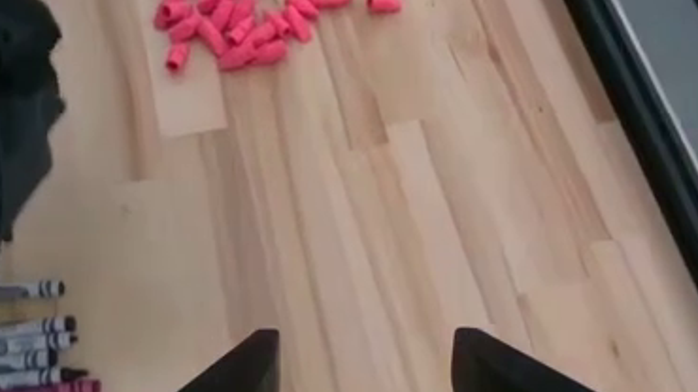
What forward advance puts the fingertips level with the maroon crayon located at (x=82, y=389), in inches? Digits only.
7
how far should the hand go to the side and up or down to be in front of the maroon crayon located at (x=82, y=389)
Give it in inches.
left: 5 and down: 5
